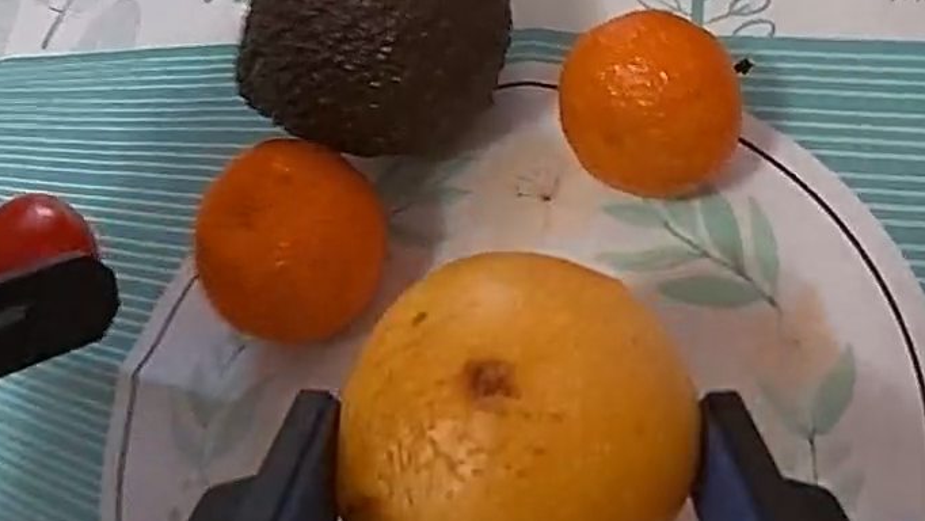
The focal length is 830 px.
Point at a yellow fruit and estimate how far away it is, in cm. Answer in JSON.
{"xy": [517, 407], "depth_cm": 9.6}
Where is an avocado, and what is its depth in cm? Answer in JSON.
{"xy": [381, 21], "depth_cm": 17.0}
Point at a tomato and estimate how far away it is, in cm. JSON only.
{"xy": [35, 229], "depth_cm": 15.3}
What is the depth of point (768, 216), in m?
0.176
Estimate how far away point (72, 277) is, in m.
0.145
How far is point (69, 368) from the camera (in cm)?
21.2
